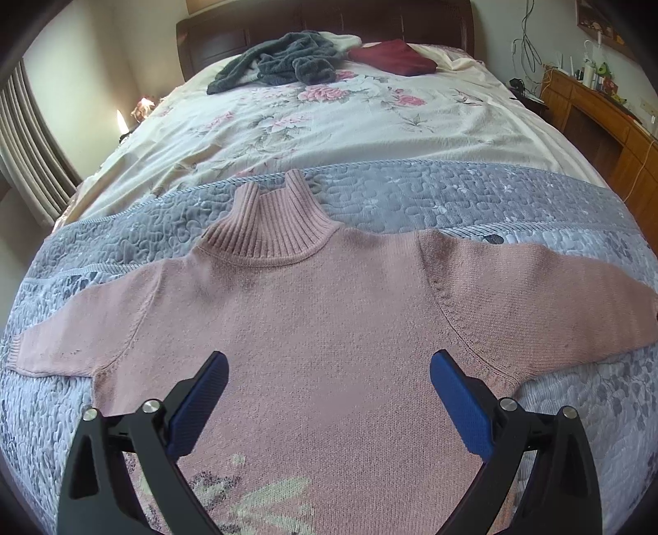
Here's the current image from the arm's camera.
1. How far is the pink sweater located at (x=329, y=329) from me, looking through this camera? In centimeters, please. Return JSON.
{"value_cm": 22.9}
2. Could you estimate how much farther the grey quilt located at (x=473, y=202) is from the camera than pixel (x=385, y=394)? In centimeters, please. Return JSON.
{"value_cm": 10.6}
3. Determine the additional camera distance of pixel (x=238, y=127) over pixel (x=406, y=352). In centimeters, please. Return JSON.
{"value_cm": 31.1}
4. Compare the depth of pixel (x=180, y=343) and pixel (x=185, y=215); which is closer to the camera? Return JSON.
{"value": "pixel (x=180, y=343)"}
